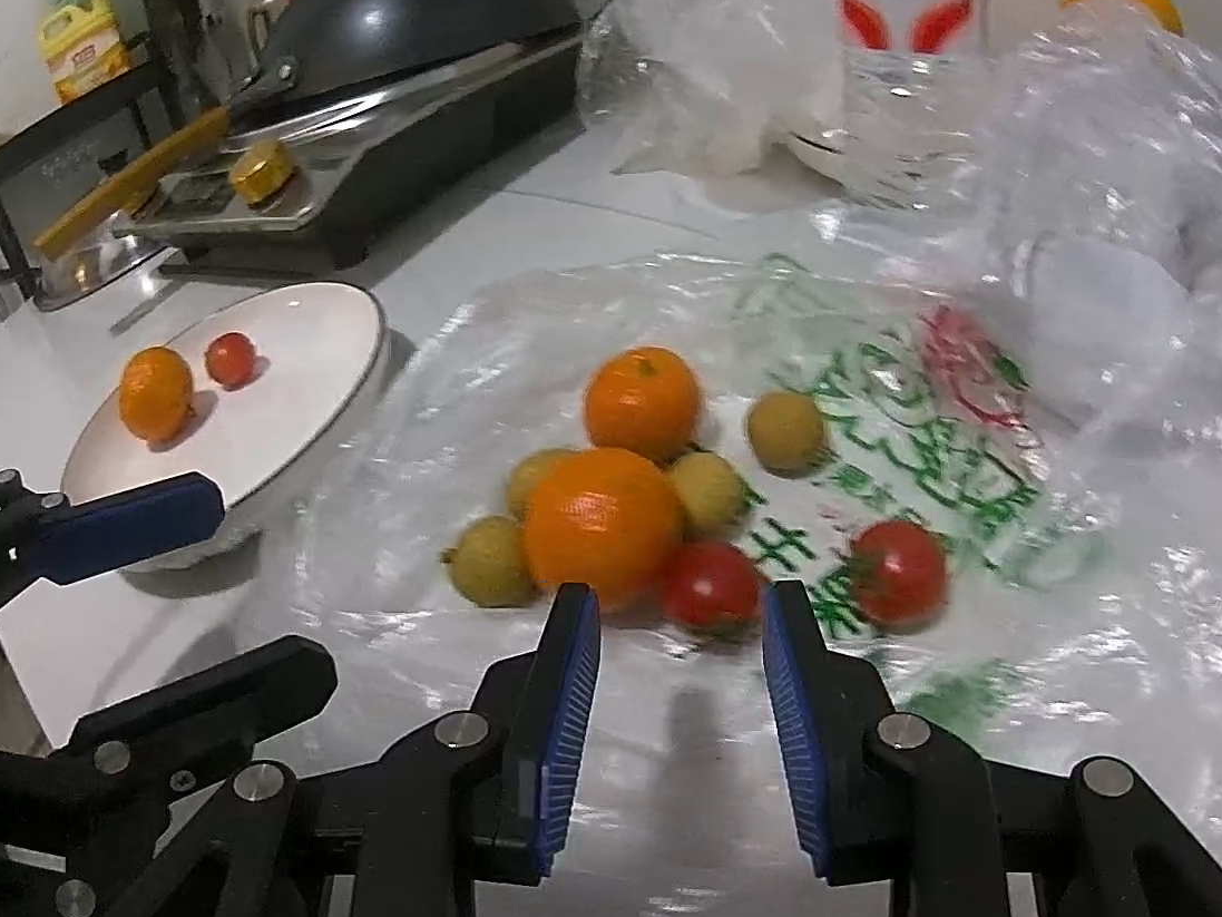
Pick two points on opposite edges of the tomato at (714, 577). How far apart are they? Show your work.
Actual span ~ 2.5 cm
Edge pixels: (698, 637), (725, 542)
Apparent span = sqrt((725 - 698)**2 + (637 - 542)**2) = 99 px
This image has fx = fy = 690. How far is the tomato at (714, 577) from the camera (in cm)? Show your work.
Distance from the camera = focal length * actual span / apparent span = 690 * 2.5 / 99 = 17.4 cm
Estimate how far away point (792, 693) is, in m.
0.089
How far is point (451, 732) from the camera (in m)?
0.077
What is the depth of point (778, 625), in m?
0.105
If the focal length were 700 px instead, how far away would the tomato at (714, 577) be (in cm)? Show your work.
Distance from the camera = focal length * actual span / apparent span = 700 * 2.5 / 99 = 17.7 cm
